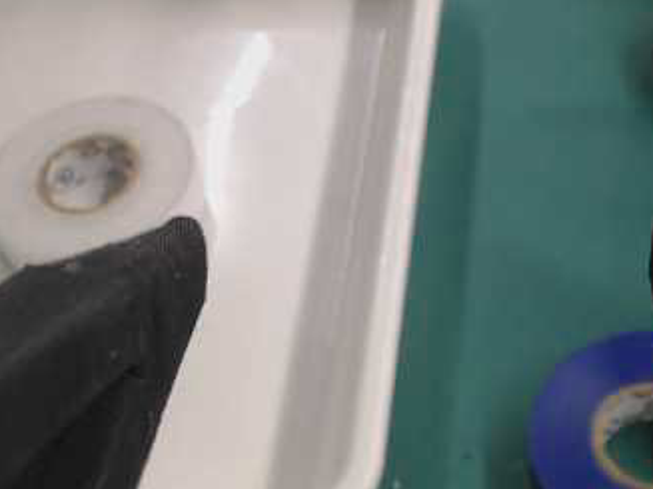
Q1. How far is pixel x=630, y=116 from me, looking through this camera?
A1. 18.8 in

Q2. Could you check which is nearer to the camera, pixel x=364, y=276 or pixel x=168, y=70?
A2. pixel x=364, y=276

Q3. Distance, pixel x=240, y=22 to pixel x=68, y=464?
A3. 16.3 in

Q4. Depth to pixel x=414, y=4, please.
A4. 18.5 in

Q5. Give me the depth of pixel x=200, y=84.
A5. 20.3 in

Q6. Does pixel x=68, y=464 or pixel x=240, y=22 sit farther from the camera?
A6. pixel x=240, y=22

Q7. Find the distance between pixel x=168, y=70 and pixel x=630, y=116.
A7. 7.4 in

